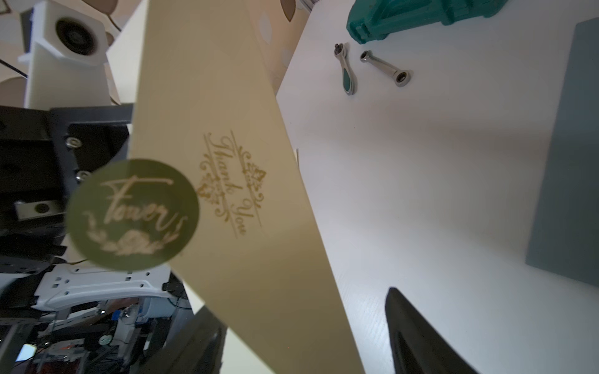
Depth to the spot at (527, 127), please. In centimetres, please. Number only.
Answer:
20
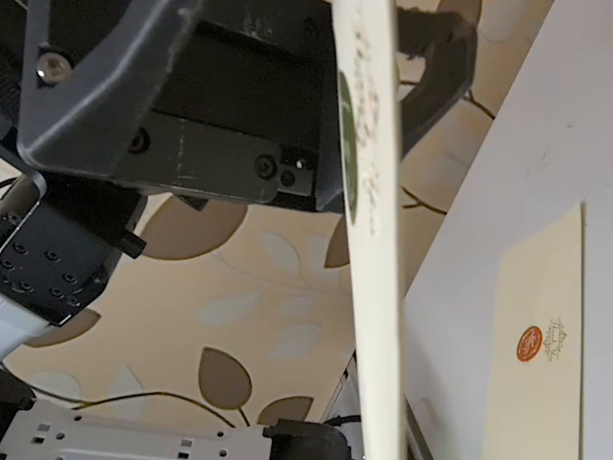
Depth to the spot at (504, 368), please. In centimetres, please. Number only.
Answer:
44
